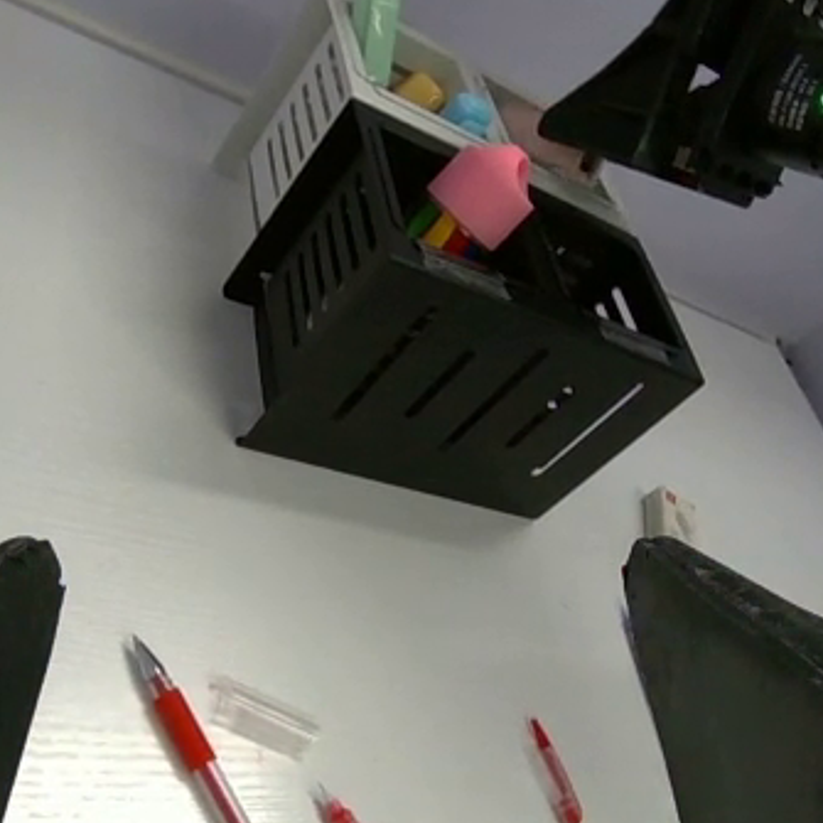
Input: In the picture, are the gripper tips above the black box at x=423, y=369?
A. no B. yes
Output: A. no
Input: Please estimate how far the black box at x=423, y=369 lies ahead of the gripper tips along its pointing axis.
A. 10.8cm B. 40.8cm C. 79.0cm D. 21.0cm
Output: D. 21.0cm
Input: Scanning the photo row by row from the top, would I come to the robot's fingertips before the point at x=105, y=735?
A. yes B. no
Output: A. yes
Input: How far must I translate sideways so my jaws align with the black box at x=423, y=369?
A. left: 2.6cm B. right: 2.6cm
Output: B. right: 2.6cm
